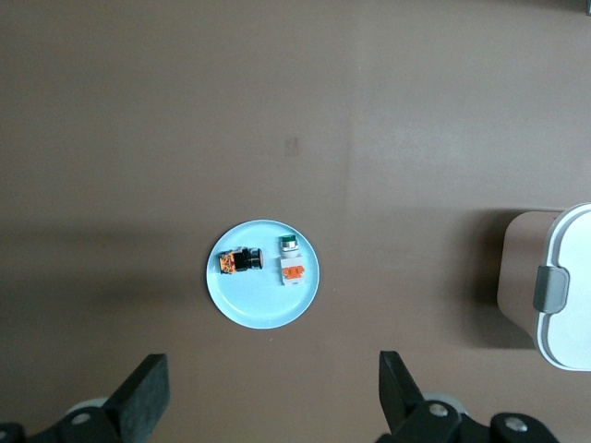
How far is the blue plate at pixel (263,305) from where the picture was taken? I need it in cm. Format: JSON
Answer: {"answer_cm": 60.5}
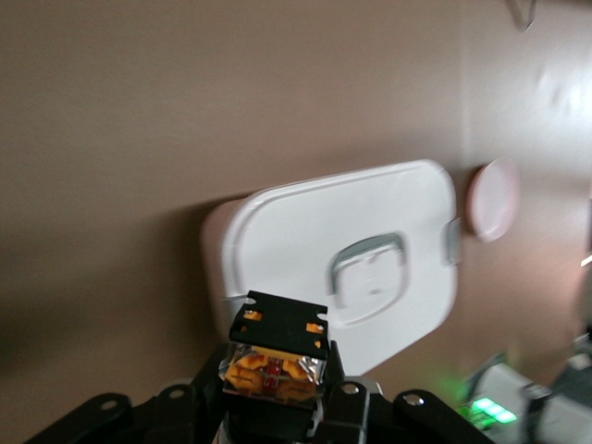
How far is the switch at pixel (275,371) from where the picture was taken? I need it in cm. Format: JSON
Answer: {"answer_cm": 12.4}
